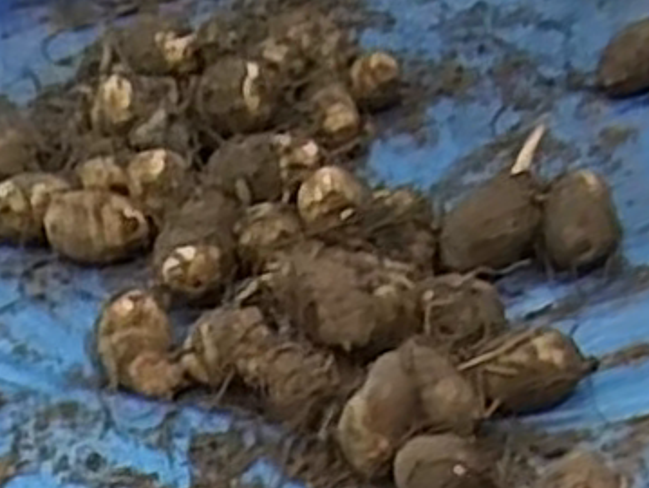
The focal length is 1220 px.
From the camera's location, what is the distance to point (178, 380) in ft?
1.82

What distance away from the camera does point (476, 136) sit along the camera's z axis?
0.70 metres

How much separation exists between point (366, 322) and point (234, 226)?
11.8cm

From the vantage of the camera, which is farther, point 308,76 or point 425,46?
point 425,46

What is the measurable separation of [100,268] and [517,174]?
0.22 m

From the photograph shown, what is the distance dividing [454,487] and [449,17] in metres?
0.42

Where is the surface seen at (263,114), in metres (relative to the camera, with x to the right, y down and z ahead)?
(-0.032, -0.068, 0.654)

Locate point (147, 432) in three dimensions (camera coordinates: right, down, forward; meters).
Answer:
(-0.078, 0.084, 0.544)

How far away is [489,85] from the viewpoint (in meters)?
0.74

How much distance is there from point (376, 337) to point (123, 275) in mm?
162

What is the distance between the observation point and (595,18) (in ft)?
2.58

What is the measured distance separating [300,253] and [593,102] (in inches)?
10.51

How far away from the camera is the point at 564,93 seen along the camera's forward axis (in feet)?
2.39

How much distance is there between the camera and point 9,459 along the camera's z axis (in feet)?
1.77

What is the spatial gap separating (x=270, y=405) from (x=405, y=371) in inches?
2.59

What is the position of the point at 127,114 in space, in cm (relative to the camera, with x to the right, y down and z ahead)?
(-10.3, -6.8, 66.0)

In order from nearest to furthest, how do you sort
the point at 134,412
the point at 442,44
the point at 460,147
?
the point at 134,412
the point at 460,147
the point at 442,44

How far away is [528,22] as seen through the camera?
31.39 inches

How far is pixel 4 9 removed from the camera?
860 mm

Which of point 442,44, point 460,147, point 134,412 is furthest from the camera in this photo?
point 442,44

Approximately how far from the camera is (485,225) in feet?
1.92

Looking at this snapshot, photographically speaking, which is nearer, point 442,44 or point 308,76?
point 308,76

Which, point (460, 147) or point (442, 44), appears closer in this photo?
point (460, 147)
